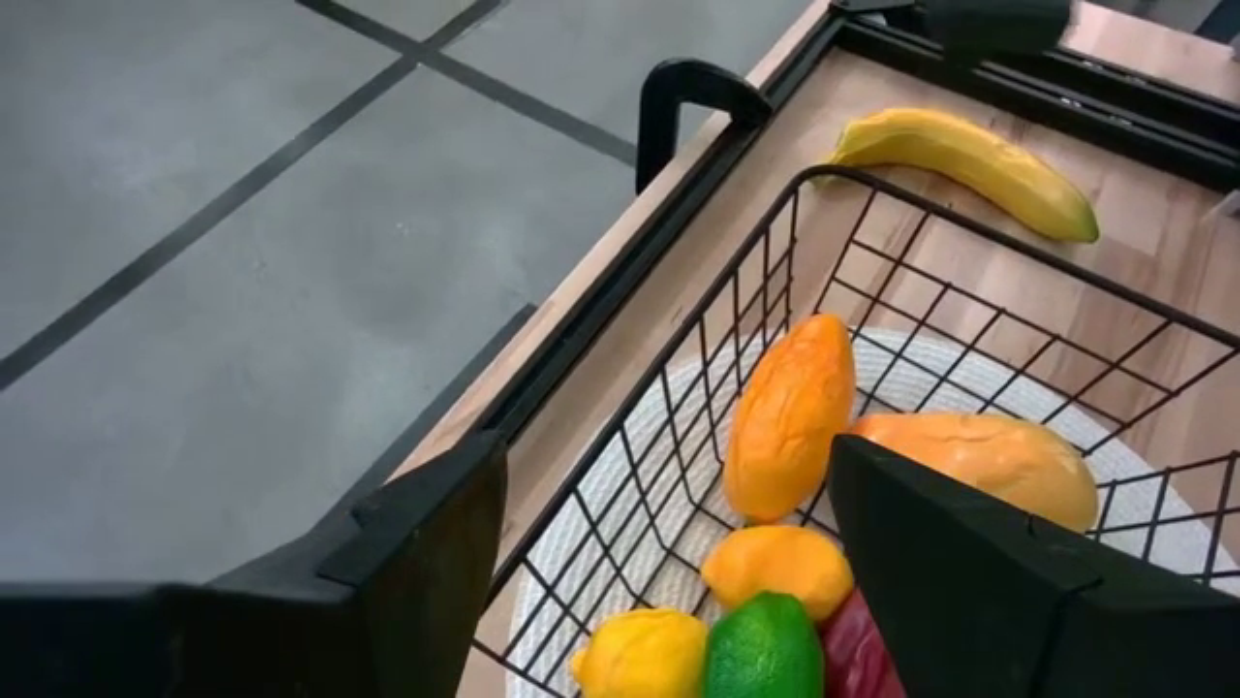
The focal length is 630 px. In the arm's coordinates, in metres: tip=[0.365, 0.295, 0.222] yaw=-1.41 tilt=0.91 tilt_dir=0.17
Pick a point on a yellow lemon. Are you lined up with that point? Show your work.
Yellow lemon: pixel (640, 660)
Going straight down, the gripper lands at: (658, 629)
Offset right in the image ≈ -0.008 m
Offset up in the image ≈ -0.012 m
Image right, in the arm's axes = (cos(yaw), sin(yaw)) = (cos(-1.41), sin(-1.41)) = (0.160, -0.987)
Image up, in the arm's axes = (-sin(yaw), cos(yaw)) = (0.987, 0.160)
Move = offset right * image right + offset up * image up = -0.008 * (0.160, -0.987) + (-0.012) * (0.987, 0.160) = (-0.013, 0.006) m
Target = tip + move = (0.365, 0.295) + (-0.013, 0.006) = (0.352, 0.301) m
Distance to move = sqrt((-0.013)^2 + 0.006^2) = 0.014 m
Lined up (within 0.02 m)? 0.014 < 0.02, so yes
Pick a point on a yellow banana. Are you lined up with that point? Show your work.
Yellow banana: pixel (923, 138)
Going straight down, the gripper lands at: (658, 629)
Offset right in the image ≈ 0.196 m
Offset up in the image ≈ 0.318 m
Image right, in the arm's axes = (cos(yaw), sin(yaw)) = (cos(-1.41), sin(-1.41)) = (0.160, -0.987)
Image up, in the arm's axes = (-sin(yaw), cos(yaw)) = (0.987, 0.160)
Move = offset right * image right + offset up * image up = 0.196 * (0.160, -0.987) + 0.318 * (0.987, 0.160) = (0.345, -0.143) m
Target = tip + move = (0.365, 0.295) + (0.345, -0.143) = (0.710, 0.152) m
Distance to move = sqrt(0.345^2 + (-0.143)^2) = 0.373 m
Lined up (within 0.02 m)? 0.373 >= 0.02, so no
